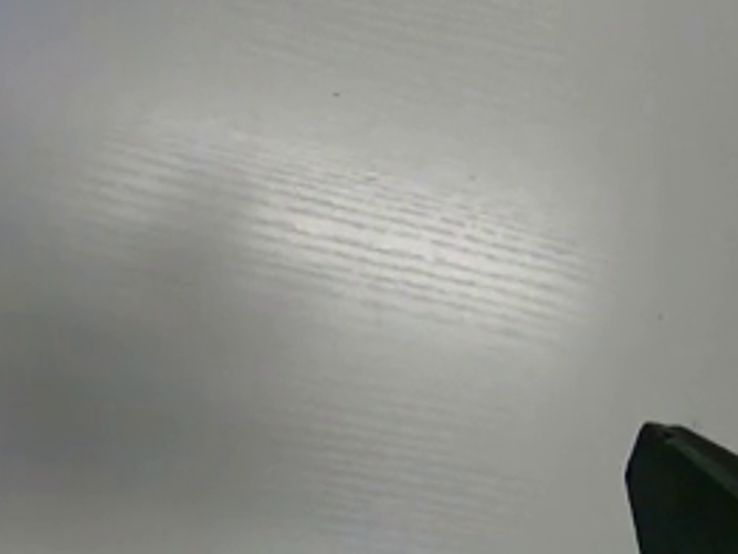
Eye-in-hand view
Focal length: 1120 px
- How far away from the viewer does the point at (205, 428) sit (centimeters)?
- 37.6 cm.
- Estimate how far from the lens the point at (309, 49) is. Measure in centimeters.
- 37.6 cm.
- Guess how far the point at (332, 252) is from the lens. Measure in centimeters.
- 38.0 cm.
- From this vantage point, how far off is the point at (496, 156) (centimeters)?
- 38.7 cm.
